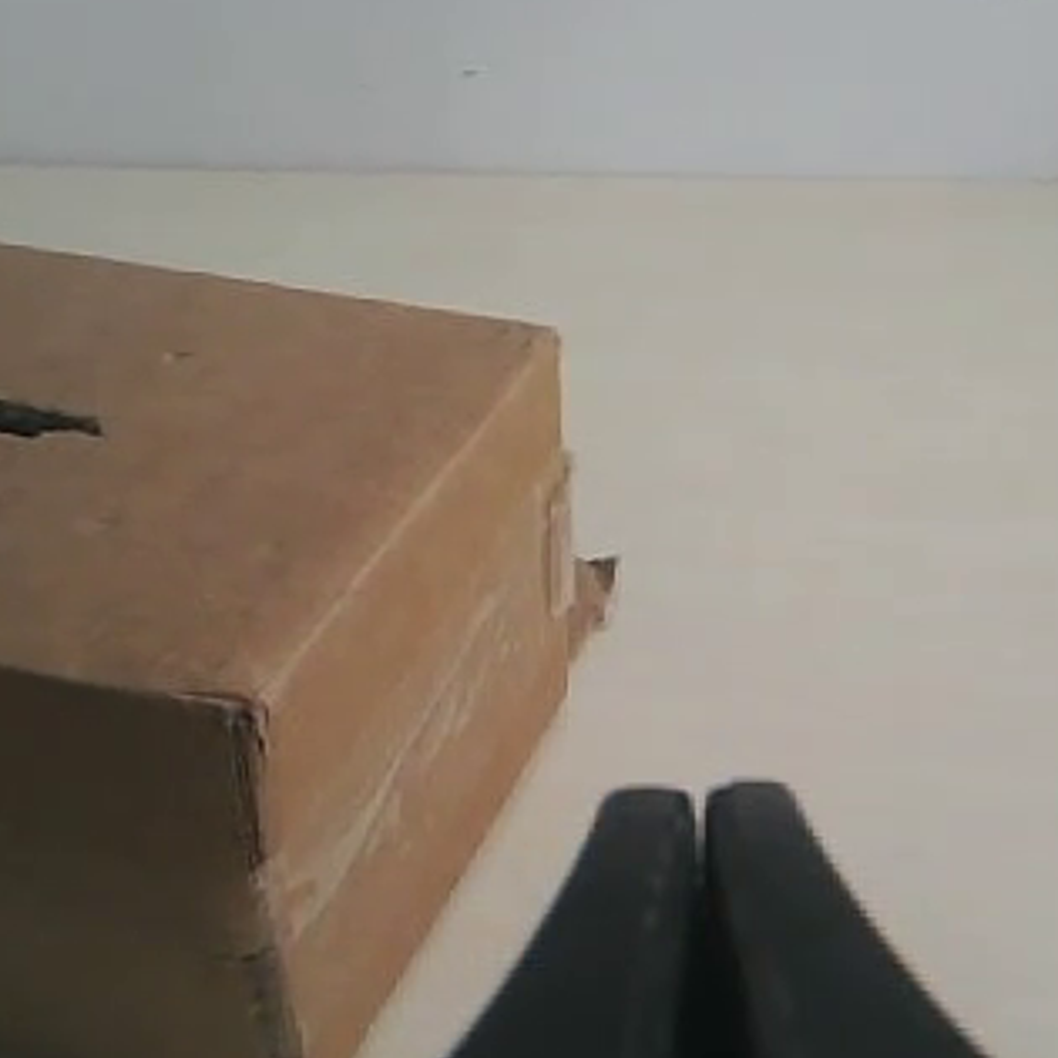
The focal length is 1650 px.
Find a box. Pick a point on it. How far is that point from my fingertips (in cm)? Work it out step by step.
Where the fingertips would meet: at (693, 914), depth ≈ 12.0 cm
Box: at (75, 633), depth ≈ 26.5 cm
Ahead = object depth - fingertip depth = 26.5 - 12.0 = 14.5 cm
Right of the fingertips ≈ -9.7 cm
Down from the fingertips ≈ -0.4 cm
Distance = √(ahead² + right² + down²) = √(14.5² + (-9.7)² + (-0.4)²) = 17.4 cm
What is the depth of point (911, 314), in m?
0.578
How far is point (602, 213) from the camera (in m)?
0.655
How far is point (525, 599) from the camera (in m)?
0.358
